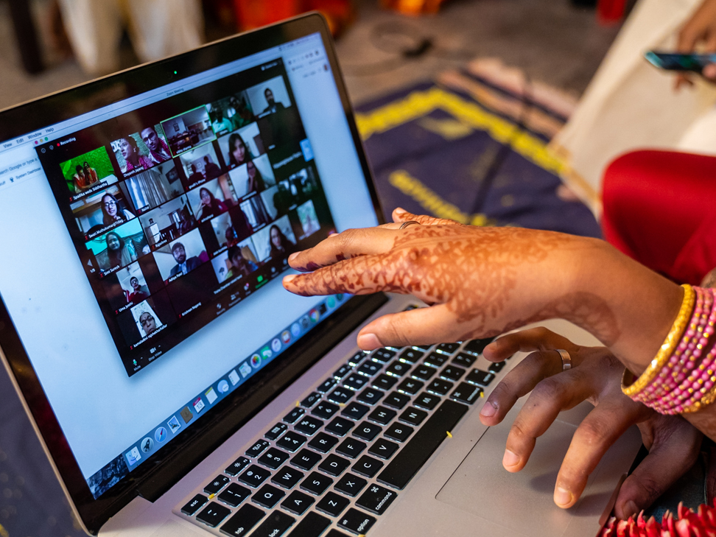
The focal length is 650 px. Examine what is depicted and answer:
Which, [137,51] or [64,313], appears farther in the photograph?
[137,51]

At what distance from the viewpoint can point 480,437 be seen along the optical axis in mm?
568

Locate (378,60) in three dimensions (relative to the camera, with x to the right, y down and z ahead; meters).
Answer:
(0.07, -0.72, 2.23)

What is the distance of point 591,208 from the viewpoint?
1.54m

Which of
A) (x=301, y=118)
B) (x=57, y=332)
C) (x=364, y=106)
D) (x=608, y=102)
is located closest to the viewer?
(x=57, y=332)

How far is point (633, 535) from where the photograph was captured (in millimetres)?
497

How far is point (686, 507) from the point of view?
0.54 metres

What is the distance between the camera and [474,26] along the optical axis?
2510 millimetres

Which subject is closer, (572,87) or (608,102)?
(608,102)

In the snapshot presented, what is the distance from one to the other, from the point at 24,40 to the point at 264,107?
179 centimetres

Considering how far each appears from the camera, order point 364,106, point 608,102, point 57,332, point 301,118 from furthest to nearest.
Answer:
point 364,106, point 608,102, point 301,118, point 57,332

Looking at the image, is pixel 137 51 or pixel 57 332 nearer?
pixel 57 332

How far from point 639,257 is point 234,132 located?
76 cm

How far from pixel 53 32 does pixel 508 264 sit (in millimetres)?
2253

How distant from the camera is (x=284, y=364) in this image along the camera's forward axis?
63 centimetres

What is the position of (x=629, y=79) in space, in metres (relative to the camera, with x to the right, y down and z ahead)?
(0.63, -0.44, 1.50)

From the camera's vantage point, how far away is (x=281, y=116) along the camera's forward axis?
62cm

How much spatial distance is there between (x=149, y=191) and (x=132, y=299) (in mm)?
87

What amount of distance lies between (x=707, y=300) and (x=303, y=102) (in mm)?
395

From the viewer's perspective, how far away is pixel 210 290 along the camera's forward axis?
1.85 feet

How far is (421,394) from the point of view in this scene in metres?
0.61

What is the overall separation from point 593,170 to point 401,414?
117 centimetres

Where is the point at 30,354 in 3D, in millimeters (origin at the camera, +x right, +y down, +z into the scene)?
(-227, 60, 452)
